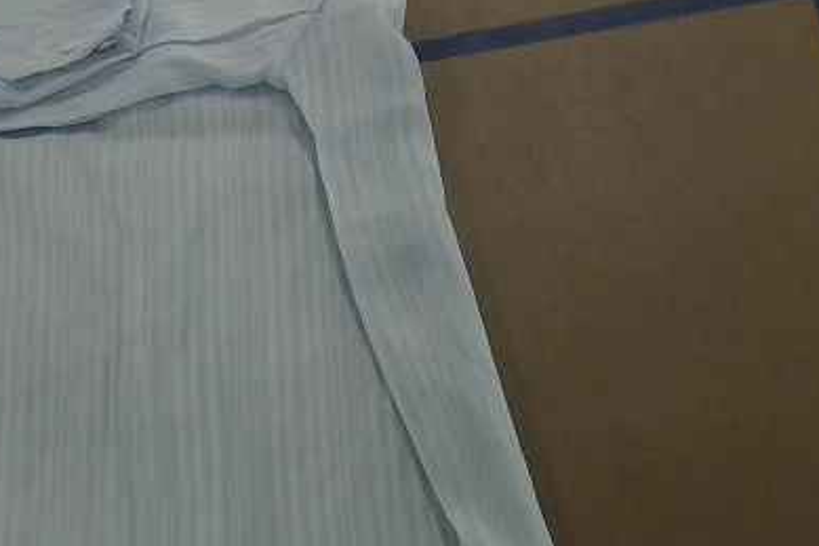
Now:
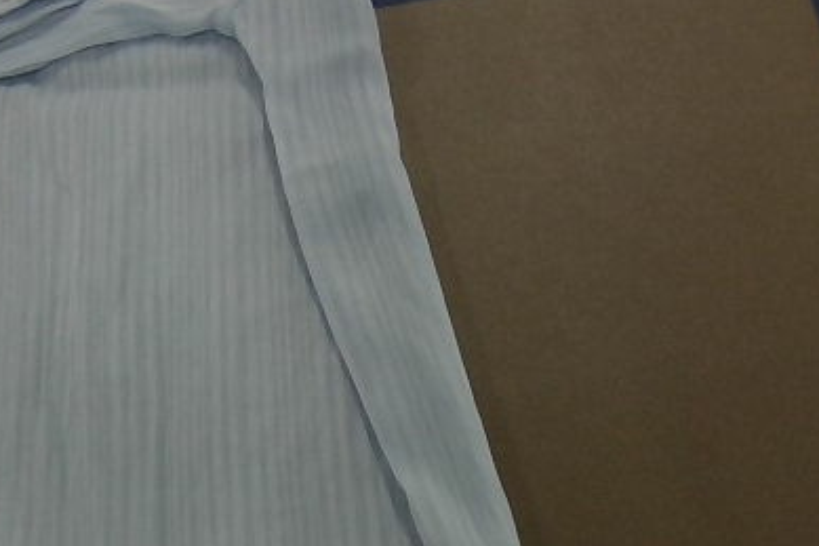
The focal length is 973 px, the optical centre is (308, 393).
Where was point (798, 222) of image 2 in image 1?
out of view
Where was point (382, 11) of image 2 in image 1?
[426, 66]
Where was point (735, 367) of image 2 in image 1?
[763, 415]
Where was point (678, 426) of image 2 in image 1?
[710, 470]
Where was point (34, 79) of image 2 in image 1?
[94, 127]
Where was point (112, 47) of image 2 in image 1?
[169, 97]
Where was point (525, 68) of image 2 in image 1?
[563, 124]
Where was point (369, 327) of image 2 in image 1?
[420, 373]
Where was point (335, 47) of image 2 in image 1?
[383, 102]
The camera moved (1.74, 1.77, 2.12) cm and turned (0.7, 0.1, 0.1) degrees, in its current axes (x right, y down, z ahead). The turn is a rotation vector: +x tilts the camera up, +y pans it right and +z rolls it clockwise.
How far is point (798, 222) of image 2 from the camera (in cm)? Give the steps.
In image 1: out of view, so can't triangulate
Depth ≈ 29.4 cm
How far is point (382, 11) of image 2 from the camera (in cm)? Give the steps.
In image 1: (426, 66)
Lens distortion: small
Corrected for the turn = (426, 66) rotated by (-0.7, -0.1, -0.1) degrees = (423, 79)
Shift in y = 79 - 11 = 68 px
Pixels from centre = 79 - 393 = -314 px
Depth = (focal length × move down - pixels from centre × move ahead) / shift = (973 × 1.77 - (-314) × 2.12) / 68 = (1722.21 - (-665.68)) / 68 = 2387.89 / 68 = 35.1 cm
